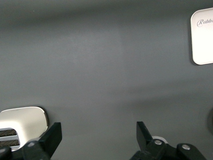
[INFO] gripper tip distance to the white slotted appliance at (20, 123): 43.1 cm
